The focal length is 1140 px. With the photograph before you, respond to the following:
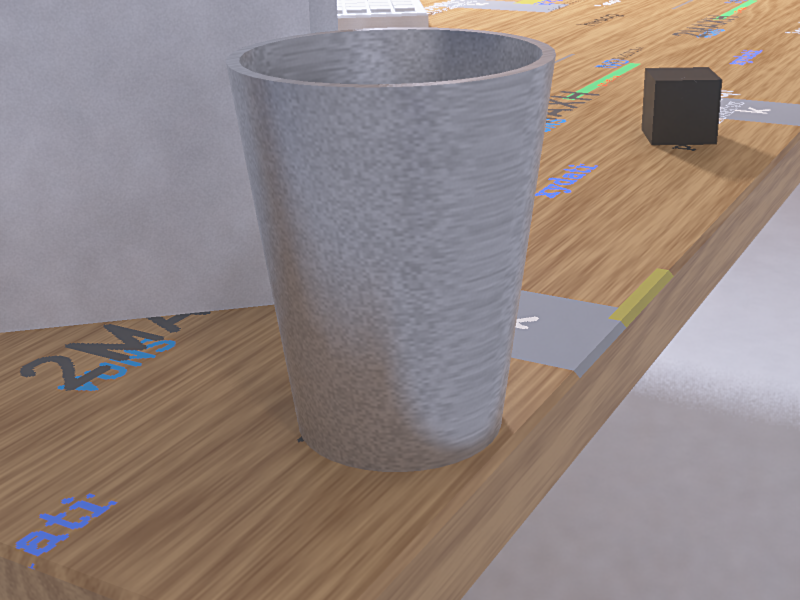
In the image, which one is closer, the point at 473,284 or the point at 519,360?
the point at 473,284

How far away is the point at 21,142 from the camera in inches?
13.47

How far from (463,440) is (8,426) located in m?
0.122

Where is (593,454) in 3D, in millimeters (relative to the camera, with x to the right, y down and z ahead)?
(334, 267, 1969)

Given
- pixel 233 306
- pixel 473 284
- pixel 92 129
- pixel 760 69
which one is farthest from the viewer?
pixel 760 69

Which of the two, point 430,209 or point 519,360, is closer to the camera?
point 430,209

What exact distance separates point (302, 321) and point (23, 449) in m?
0.084

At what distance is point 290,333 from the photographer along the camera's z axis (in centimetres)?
27.5

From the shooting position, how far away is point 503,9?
99.2cm

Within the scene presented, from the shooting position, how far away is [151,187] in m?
0.356

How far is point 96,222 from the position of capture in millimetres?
356

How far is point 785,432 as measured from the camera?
202.6 cm

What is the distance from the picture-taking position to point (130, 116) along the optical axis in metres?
0.346

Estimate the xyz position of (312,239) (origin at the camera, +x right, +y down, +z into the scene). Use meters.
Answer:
(-0.019, -0.013, 0.253)

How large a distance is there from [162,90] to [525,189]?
5.40 inches

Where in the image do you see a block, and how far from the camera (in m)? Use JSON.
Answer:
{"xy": [681, 106], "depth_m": 0.549}

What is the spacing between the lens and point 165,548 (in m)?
0.250

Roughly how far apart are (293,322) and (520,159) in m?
0.066
